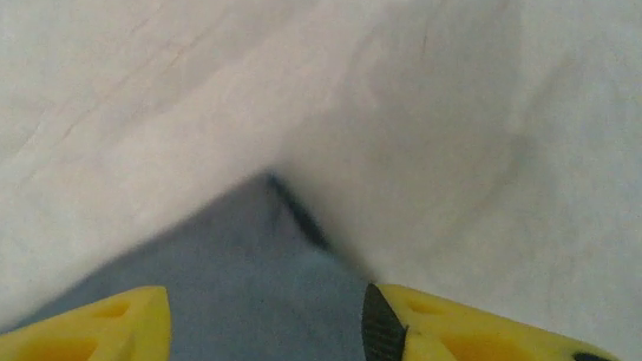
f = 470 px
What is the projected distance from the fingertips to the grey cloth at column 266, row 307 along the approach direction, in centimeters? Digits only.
3.2

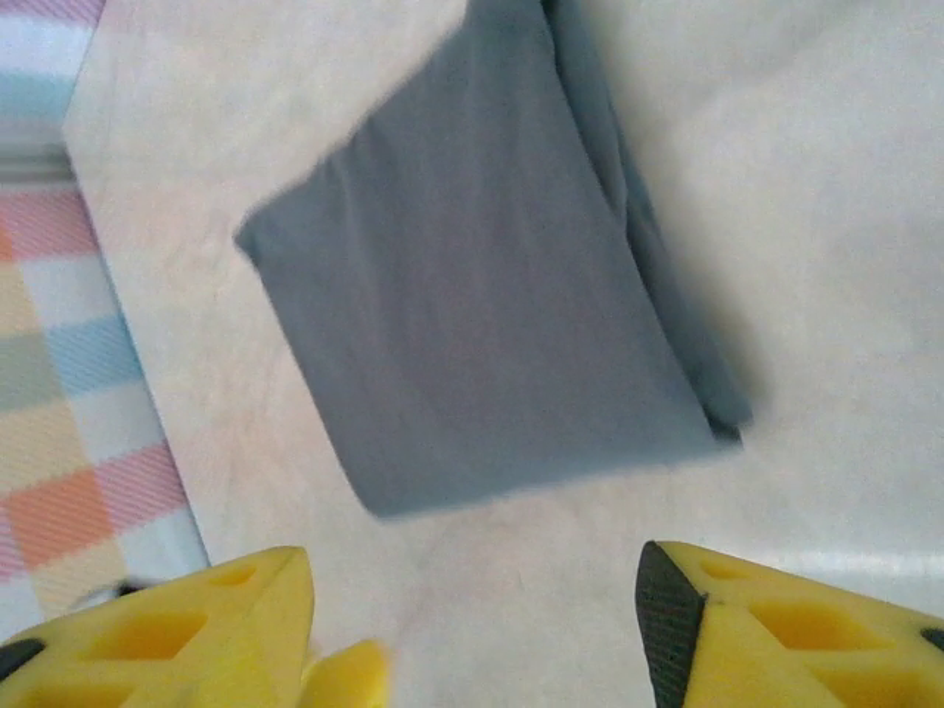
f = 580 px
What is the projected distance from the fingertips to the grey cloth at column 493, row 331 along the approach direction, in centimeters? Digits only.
16.0

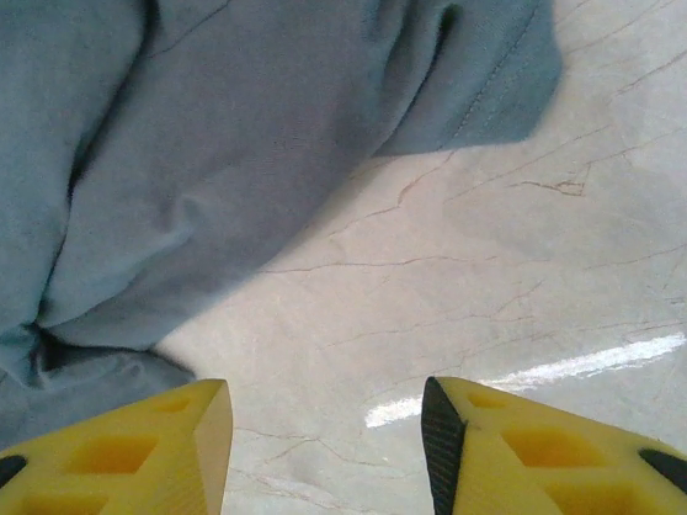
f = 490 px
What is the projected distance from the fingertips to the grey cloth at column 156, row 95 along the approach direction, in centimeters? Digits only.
12.5

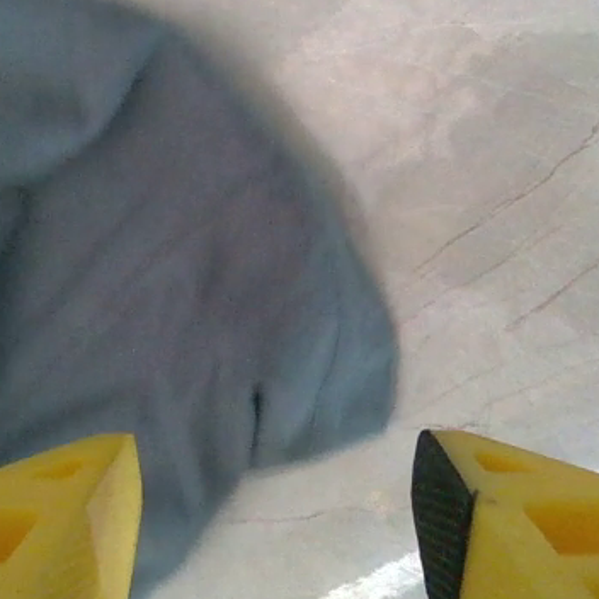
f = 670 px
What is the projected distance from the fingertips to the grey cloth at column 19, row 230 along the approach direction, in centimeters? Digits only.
12.7

